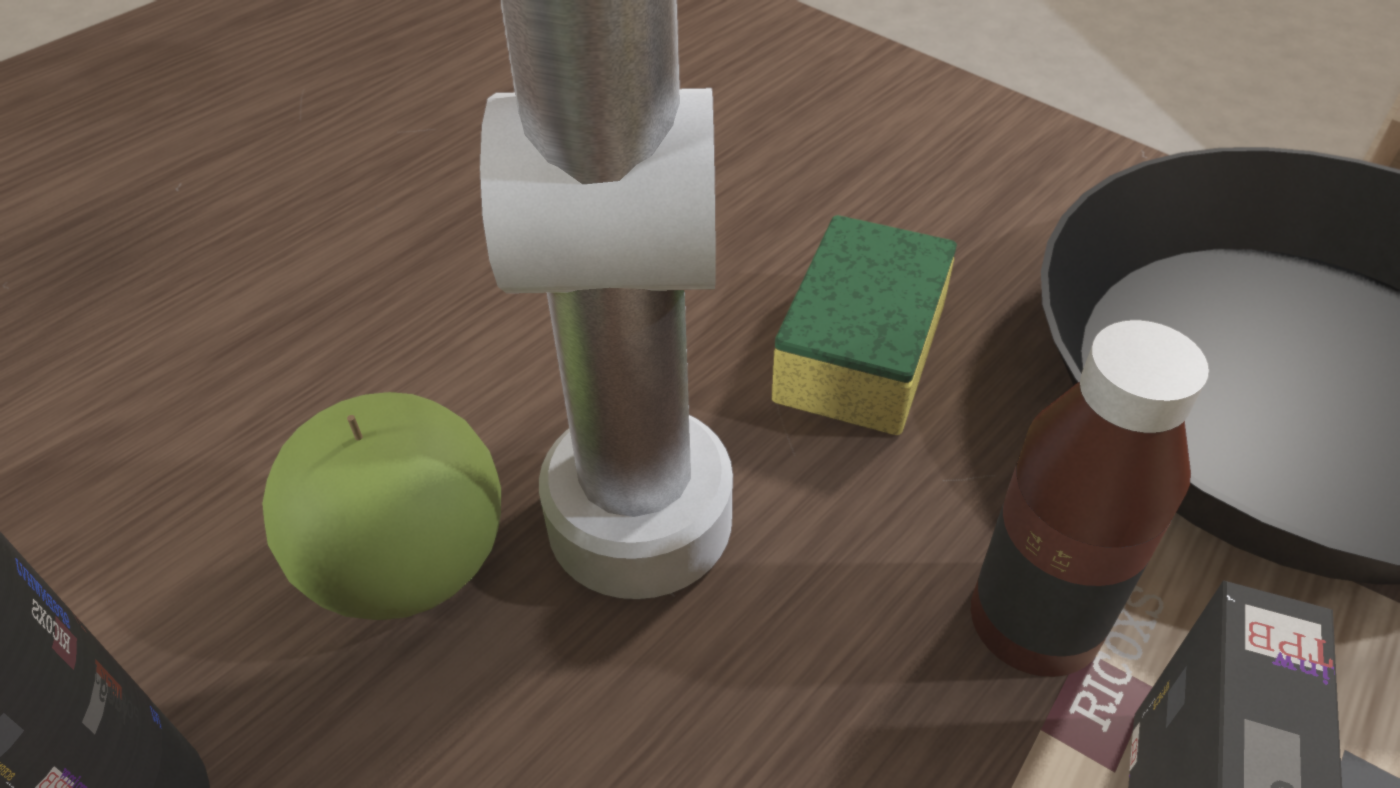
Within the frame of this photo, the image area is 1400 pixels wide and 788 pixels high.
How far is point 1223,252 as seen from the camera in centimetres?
51.0

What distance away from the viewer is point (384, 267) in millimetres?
519

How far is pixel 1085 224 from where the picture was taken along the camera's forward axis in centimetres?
47.5

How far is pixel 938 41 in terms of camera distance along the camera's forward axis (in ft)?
8.173

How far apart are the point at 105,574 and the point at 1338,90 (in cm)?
264.5

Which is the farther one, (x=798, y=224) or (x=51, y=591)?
(x=798, y=224)

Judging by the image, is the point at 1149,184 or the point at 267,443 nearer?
the point at 267,443

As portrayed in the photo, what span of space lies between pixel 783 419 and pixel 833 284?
62mm

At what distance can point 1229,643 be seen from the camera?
0.278 meters

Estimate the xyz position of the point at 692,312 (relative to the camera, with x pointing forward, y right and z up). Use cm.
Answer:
(49.4, -0.4, 3.9)

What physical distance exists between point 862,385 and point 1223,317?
0.186 m

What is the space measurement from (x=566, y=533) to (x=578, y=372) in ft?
0.246

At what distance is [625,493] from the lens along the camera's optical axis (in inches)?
14.26

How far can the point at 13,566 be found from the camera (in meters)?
0.250

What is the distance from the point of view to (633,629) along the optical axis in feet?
1.249

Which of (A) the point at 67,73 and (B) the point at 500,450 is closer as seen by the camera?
(B) the point at 500,450

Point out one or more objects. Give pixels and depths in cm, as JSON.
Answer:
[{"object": "sponge", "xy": [862, 324], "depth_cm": 43.0}]

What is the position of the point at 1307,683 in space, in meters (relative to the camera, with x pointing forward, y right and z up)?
(0.270, 0.158, -0.075)
